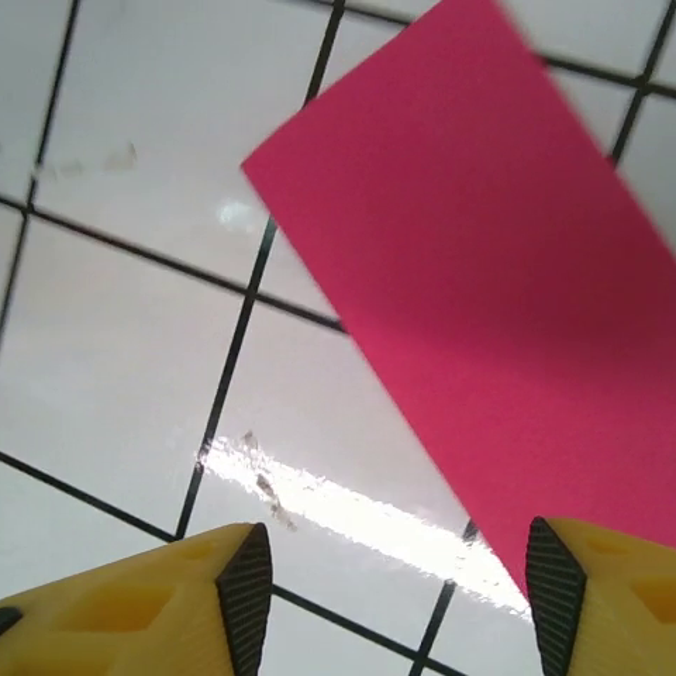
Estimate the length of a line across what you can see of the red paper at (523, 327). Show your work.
Actual span ≈ 9.6 cm
Edge pixels: (403, 410), (657, 235)
Span in pixels = sqrt((657 - 403)^2 + (410 - 235)^2) = 308 px
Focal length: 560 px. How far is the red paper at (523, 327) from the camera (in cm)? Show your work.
Distance = focal length * actual span / span in pixels = 560 * 9.6 / 308 = 17.5 cm
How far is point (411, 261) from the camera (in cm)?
18.3
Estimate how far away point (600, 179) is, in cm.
16.8
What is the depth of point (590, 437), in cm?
17.5
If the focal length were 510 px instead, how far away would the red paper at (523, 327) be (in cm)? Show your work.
Distance = focal length * actual span / span in pixels = 510 * 9.6 / 308 = 15.9 cm
